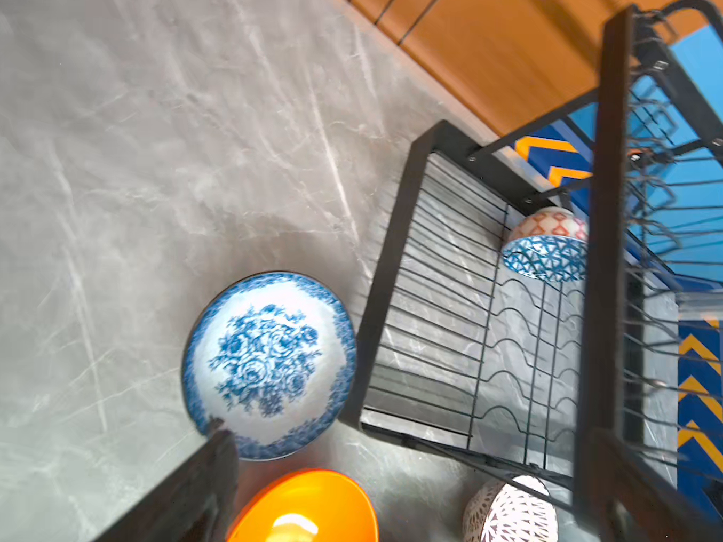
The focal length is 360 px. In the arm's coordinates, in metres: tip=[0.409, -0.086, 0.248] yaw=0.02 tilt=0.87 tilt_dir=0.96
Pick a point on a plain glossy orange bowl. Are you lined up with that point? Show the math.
Plain glossy orange bowl: pixel (307, 524)
Where the gripper would land, going straight down: (240, 369)
Gap right in the image ≈ 0.053 m
Gap up in the image ≈ -0.108 m
Image right, in the arm's axes = (cos(yaw), sin(yaw)) = (cos(0.02), sin(0.02)) = (1.000, 0.020)
Image up, in the arm's axes = (-sin(yaw), cos(yaw)) = (-0.020, 1.000)
Move = gap right * image right + gap up * image up = 0.053 * (1.000, 0.020) + (-0.108) * (-0.020, 1.000) = (0.055, -0.107) m
Target = tip + move = (0.409, -0.086) + (0.055, -0.107) = (0.464, -0.193) m
Distance to move = sqrt(0.055^2 + (-0.107)^2) = 0.120 m
Lined up (within 0.02 m)? 0.120 >= 0.02, so no
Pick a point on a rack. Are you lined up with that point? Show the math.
Rack: pixel (517, 375)
Where the gripper would land, going straight down: (240, 369)
Gap right in the image ≈ 0.323 m
Gap up in the image ≈ -0.029 m
Image right, in the arm's axes = (cos(yaw), sin(yaw)) = (cos(0.02), sin(0.02)) = (1.000, 0.020)
Image up, in the arm's axes = (-sin(yaw), cos(yaw)) = (-0.020, 1.000)
Move = gap right * image right + gap up * image up = 0.323 * (1.000, 0.020) + (-0.029) * (-0.020, 1.000) = (0.324, -0.023) m
Target = tip + move = (0.409, -0.086) + (0.324, -0.023) = (0.733, -0.109) m
Distance to move = sqrt(0.324^2 + (-0.023)^2) = 0.325 m
Lined up (within 0.02 m)? 0.325 >= 0.02, so no
